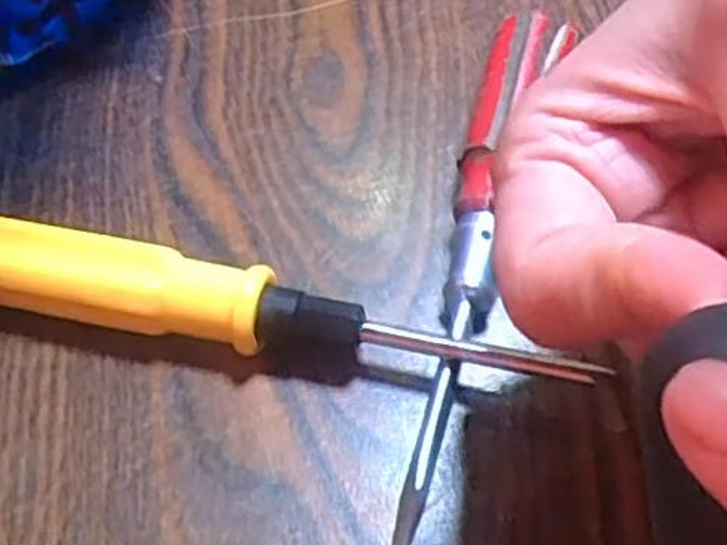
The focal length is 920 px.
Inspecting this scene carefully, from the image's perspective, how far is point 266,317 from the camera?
8.18 inches

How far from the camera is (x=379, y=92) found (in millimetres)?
264

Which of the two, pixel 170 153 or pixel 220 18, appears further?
pixel 220 18

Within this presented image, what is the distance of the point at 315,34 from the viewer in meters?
0.277

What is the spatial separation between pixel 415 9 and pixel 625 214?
15.4 centimetres

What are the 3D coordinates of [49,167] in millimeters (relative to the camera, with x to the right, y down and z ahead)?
(-87, -29, 253)

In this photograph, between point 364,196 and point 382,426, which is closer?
point 382,426

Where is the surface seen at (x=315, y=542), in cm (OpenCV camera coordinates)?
(-1.0, 5.7, 19.4)

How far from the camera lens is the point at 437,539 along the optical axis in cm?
19.3

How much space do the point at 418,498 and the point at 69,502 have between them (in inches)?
3.01

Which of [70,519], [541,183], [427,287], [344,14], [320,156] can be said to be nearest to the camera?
[541,183]

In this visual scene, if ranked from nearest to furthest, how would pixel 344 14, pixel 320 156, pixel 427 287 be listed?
pixel 427 287, pixel 320 156, pixel 344 14

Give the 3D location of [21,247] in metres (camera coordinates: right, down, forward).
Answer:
(-0.081, -0.006, 0.215)

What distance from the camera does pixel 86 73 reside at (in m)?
0.269

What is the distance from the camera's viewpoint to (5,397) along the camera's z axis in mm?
214

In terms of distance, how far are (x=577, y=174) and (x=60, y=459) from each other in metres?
0.132

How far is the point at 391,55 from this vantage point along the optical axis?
0.889ft

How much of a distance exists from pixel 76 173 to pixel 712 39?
176 mm

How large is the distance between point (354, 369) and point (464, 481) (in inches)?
1.43

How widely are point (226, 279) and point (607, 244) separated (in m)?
0.108

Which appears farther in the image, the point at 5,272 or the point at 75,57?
the point at 75,57

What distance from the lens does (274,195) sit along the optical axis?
0.244 m

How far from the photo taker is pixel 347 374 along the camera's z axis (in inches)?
8.44
